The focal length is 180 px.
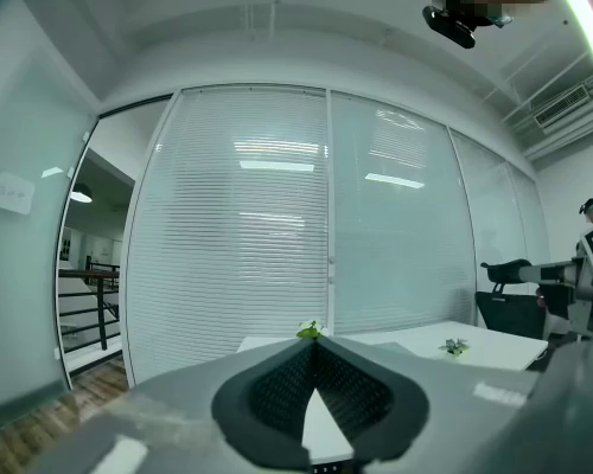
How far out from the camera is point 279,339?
71.9 centimetres

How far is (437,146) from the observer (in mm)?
1049

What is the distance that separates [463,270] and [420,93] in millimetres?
1518

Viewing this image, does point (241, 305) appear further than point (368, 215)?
No

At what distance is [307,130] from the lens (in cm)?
97.9

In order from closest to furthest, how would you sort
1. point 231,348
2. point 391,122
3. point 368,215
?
point 231,348 < point 368,215 < point 391,122

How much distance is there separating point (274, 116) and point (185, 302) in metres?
1.136

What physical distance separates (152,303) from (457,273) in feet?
5.705

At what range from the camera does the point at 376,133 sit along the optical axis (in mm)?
1007

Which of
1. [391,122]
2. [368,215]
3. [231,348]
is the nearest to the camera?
[231,348]

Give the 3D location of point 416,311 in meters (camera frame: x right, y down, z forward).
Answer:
(0.659, 0.406, 0.817)

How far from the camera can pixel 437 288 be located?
2.782 ft

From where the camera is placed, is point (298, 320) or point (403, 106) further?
point (403, 106)

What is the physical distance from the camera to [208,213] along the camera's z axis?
83.9 cm

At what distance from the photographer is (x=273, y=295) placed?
78.5 cm

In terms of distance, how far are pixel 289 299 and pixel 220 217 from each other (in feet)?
1.686

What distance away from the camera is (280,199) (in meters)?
0.879

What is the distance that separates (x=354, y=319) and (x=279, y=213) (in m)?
0.631

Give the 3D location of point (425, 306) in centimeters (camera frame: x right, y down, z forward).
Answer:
(72.1, 38.8, 82.4)

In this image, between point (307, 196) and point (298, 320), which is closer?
point (298, 320)

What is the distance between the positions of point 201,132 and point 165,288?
89.4 cm

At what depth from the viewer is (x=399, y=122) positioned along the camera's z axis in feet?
3.450

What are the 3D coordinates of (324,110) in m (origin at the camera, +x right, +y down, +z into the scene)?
(0.170, -0.822, 1.023)
